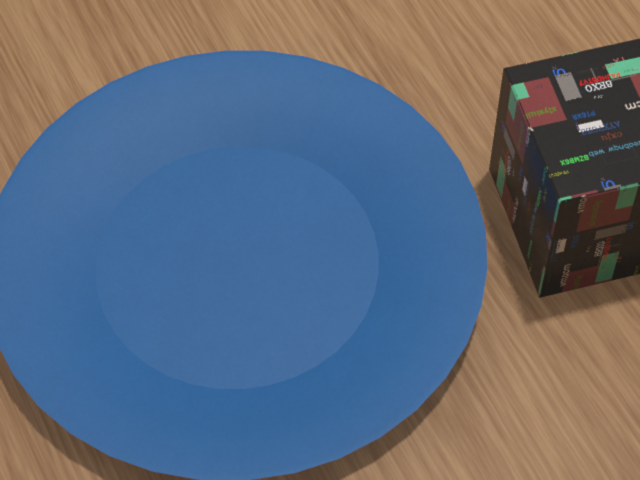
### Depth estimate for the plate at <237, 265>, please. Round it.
68 centimeters

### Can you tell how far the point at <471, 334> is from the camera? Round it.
66 centimeters

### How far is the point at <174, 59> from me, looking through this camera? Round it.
72 centimeters

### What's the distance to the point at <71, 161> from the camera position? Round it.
70 centimeters

